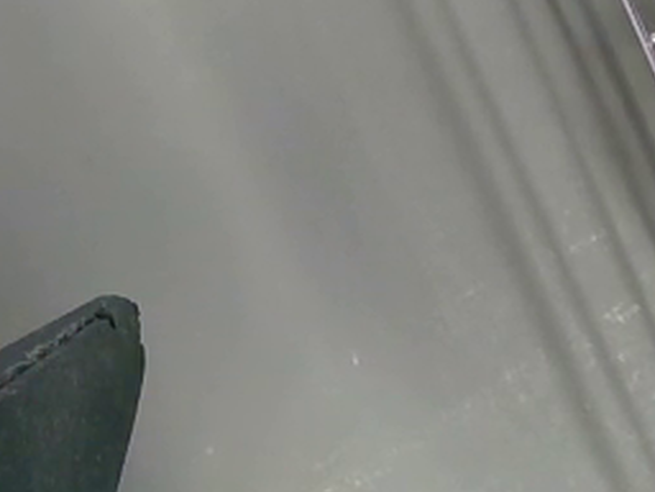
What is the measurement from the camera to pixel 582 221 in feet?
1.080

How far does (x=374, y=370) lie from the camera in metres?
0.319

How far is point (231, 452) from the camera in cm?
31.3

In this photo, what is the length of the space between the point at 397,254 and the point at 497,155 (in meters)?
0.047

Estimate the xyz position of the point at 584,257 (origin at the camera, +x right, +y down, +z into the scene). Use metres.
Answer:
(0.086, 0.004, 0.329)

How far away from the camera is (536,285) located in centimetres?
32.6

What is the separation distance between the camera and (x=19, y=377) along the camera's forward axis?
0.113m

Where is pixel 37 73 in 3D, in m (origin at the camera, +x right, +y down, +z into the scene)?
(-0.089, -0.053, 0.314)

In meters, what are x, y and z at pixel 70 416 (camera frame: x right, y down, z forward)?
(-0.031, 0.021, 0.126)

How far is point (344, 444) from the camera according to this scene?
0.317 metres

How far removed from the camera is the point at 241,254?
317 mm

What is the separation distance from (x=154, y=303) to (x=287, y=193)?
0.053m

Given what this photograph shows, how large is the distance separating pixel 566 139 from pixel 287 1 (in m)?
0.103

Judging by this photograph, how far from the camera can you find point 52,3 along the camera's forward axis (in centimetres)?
31.6

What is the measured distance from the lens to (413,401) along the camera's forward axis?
32.0cm

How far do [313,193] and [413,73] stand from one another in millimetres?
52

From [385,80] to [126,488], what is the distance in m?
0.149

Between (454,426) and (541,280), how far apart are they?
0.055 meters
